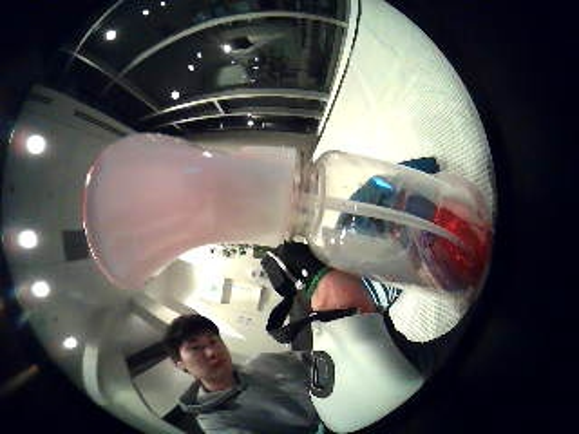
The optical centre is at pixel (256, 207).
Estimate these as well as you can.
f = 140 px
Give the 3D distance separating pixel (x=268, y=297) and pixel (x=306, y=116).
It's about 363 cm.
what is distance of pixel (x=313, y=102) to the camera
Estimated at 199 cm.
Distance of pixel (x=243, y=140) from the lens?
268 cm or so.
